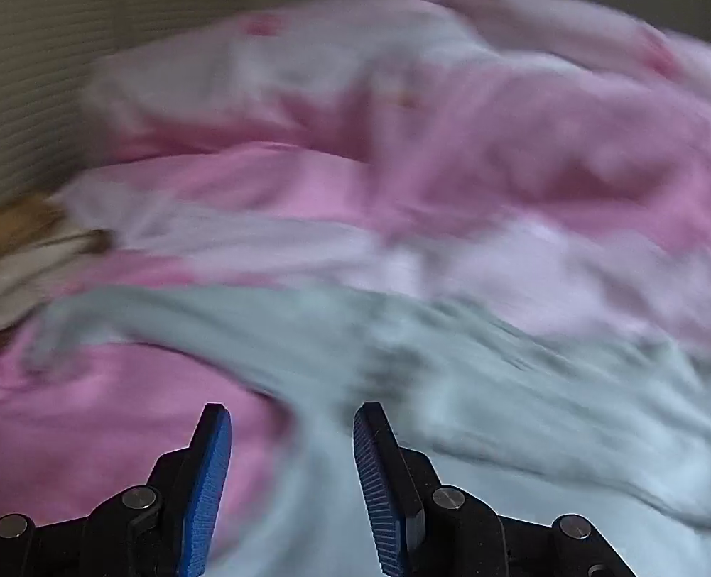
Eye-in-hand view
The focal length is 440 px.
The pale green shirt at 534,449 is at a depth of 8.6 in.
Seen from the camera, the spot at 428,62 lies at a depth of 18.6 in.
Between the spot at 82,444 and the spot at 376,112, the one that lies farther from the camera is the spot at 376,112.
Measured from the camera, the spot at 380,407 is 4.4 in away.
